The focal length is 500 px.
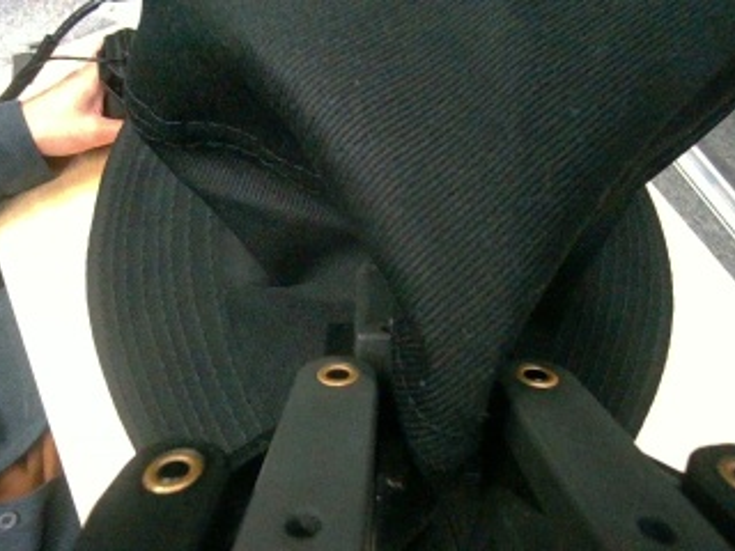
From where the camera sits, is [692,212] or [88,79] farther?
[692,212]

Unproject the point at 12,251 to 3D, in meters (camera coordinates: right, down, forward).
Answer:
(-0.342, -0.023, 0.471)

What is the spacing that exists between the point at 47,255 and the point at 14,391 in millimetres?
129

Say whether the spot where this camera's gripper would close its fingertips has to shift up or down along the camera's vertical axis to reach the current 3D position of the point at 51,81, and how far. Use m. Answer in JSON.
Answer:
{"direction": "up", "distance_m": 0.203}

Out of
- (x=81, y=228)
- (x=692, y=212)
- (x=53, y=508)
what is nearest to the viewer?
(x=53, y=508)

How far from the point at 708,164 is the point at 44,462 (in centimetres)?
146.2

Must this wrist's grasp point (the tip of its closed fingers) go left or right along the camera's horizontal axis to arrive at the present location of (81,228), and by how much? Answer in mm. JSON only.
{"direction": "left", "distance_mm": 285}

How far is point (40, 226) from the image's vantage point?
1.573 ft

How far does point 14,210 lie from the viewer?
1.592ft

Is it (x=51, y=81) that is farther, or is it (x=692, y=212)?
(x=692, y=212)

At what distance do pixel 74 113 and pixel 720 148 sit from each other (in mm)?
1435

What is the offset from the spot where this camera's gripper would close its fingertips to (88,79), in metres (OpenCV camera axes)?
(-0.255, -0.181, 0.323)

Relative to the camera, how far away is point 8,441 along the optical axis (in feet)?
1.41

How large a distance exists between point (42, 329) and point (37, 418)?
0.08 m

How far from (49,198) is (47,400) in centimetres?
20.1

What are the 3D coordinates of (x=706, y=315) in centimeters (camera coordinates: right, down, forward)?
(31.2, 3.7, 46.3)

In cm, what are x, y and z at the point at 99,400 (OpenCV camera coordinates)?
(-23.1, 10.8, 42.4)

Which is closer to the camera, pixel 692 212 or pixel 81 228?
pixel 81 228

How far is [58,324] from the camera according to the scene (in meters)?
0.45

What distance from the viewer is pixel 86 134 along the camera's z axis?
17.44 inches

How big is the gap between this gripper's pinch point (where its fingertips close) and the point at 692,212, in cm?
134.5

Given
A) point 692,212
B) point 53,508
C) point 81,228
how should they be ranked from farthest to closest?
point 692,212
point 81,228
point 53,508

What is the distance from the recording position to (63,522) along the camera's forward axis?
0.41 m

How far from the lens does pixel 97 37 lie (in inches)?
17.19

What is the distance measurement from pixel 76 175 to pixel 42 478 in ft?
0.95

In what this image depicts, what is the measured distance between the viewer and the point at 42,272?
463mm

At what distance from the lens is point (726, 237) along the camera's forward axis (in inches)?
46.32
